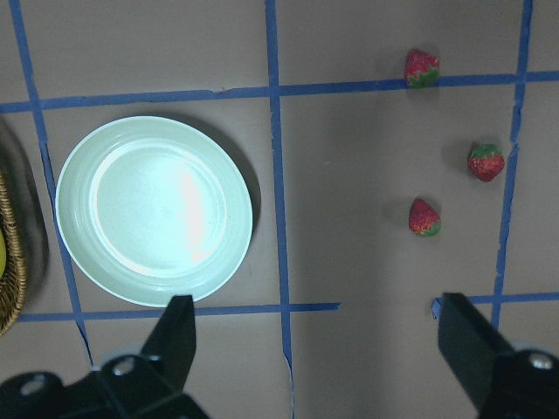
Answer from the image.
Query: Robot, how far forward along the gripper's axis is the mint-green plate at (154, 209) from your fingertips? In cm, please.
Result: 26.7 cm
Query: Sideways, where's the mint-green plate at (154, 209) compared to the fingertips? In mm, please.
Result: left 156 mm
